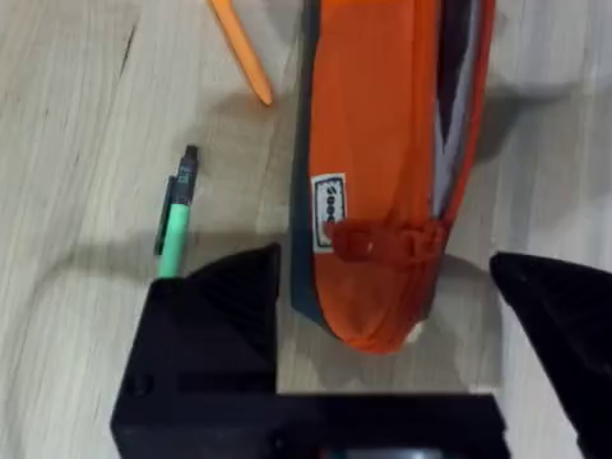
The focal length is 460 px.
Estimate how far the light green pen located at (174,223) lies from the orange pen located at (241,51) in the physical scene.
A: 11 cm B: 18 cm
A

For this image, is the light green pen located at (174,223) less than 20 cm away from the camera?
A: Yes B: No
B

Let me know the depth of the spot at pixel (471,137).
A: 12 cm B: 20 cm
B

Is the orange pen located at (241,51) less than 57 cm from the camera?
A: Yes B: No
A

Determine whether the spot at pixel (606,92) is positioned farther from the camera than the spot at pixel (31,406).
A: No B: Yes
B

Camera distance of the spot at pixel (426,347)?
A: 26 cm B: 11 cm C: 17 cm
A

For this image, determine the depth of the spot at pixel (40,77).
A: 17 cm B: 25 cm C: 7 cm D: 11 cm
B

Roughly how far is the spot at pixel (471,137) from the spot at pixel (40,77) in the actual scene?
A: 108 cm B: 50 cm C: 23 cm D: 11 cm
C

